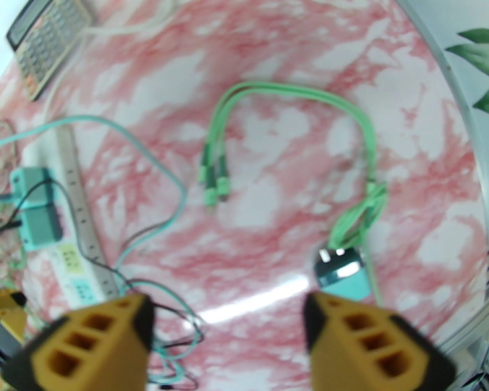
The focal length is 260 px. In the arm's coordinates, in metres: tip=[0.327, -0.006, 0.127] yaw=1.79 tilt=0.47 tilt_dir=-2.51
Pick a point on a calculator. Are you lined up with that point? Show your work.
Calculator: at (46, 42)
Going straight down, the gripper lands at: (262, 235)
Gap right in the picture ≈ -0.268 m
Gap up in the picture ≈ 0.238 m
Picture right, in the arm's axes = (cos(yaw), sin(yaw)) = (cos(1.79), sin(1.79)) = (-0.217, 0.976)
Picture up, in the arm's axes = (-sin(yaw), cos(yaw)) = (-0.976, -0.217)
Move = gap right · picture right + gap up · picture up = -0.268 · (-0.217, 0.976) + 0.238 · (-0.976, -0.217) = (-0.174, -0.313) m
Goal = tip + move = (0.327, -0.006) + (-0.174, -0.313) = (0.153, -0.319) m
Distance to move = √((-0.174)² + (-0.313)²) = 0.358 m
Lined up (within 0.02 m)? 0.358 ≥ 0.02, so no
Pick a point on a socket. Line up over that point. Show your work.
Socket: at (82, 236)
Going straight down, the gripper lands at: (262, 235)
Gap right in the picture ≈ -0.181 m
Gap up in the picture ≈ -0.010 m
Picture right, in the arm's axes = (cos(yaw), sin(yaw)) = (cos(1.79), sin(1.79)) = (-0.217, 0.976)
Picture up, in the arm's axes = (-sin(yaw), cos(yaw)) = (-0.976, -0.217)
Move = gap right · picture right + gap up · picture up = -0.181 · (-0.217, 0.976) + (-0.010) · (-0.976, -0.217) = (0.049, -0.174) m
Goal = tip + move = (0.327, -0.006) + (0.049, -0.174) = (0.376, -0.180) m
Distance to move = √(0.049² + (-0.174)²) = 0.181 m
Lined up before moving (within 0.02 m)? 0.181 ≥ 0.02, so no
